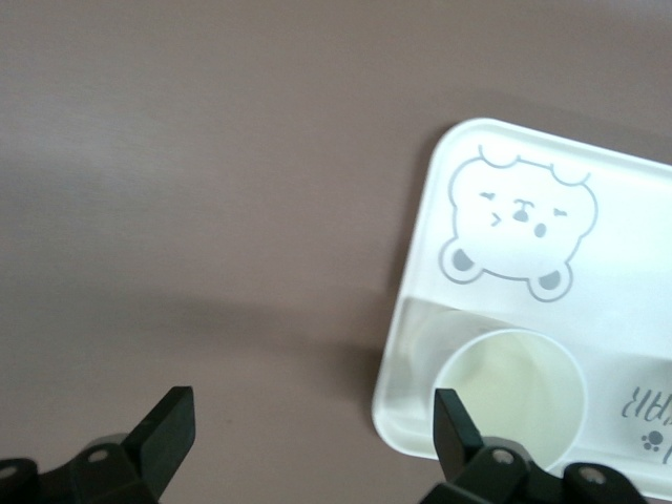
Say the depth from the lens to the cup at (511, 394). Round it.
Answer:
27 centimetres
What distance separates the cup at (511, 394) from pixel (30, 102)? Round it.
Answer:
35 centimetres
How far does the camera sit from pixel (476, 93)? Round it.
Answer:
26 centimetres
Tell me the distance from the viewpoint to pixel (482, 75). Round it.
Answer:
26 centimetres
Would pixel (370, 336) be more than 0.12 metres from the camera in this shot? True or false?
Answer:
true
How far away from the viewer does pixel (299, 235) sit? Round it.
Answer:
26 centimetres
